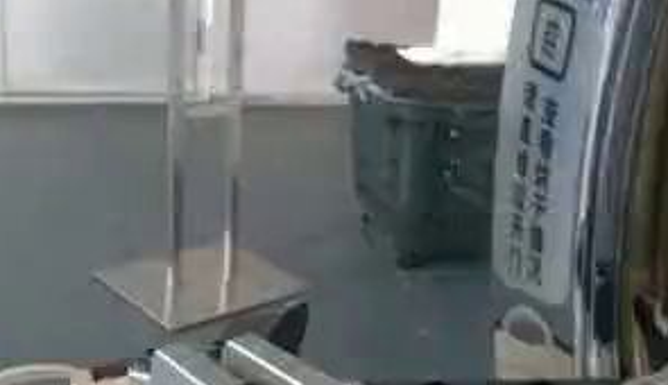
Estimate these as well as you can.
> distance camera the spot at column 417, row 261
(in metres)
1.584m
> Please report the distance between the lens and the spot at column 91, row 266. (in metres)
1.575m
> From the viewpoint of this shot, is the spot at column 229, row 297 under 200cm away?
yes
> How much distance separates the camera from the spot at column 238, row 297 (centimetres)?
145.8cm
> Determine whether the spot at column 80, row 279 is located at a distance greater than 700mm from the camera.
yes
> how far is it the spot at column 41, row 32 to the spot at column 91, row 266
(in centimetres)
163.7cm
